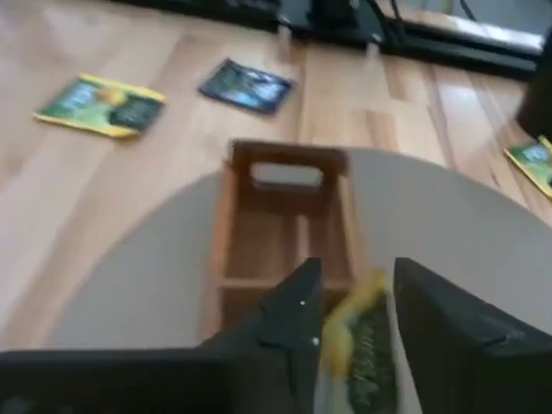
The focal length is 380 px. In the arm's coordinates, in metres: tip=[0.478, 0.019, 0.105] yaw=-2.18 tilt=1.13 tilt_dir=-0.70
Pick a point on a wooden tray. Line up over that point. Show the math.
Wooden tray: pixel (286, 223)
Where the gripper would land: (306, 398)
Error right in the image ≈ -0.020 m
Error up in the image ≈ 0.106 m
Image right, in the arm's axes = (cos(yaw), sin(yaw)) = (cos(-2.18), sin(-2.18)) = (-0.572, -0.820)
Image up, in the arm's axes = (-sin(yaw), cos(yaw)) = (0.820, -0.572)
Move = error right × image right + error up × image up = -0.020 × (-0.572, -0.820) + 0.106 × (0.820, -0.572) = (0.098, -0.044) m
Target = tip + move = (0.478, 0.019) + (0.098, -0.044) = (0.576, -0.025) m
Length of the move = √(0.098² + (-0.044)²) = 0.107 m
Already lined up (within 0.02 m)? 0.107 ≥ 0.02, so no
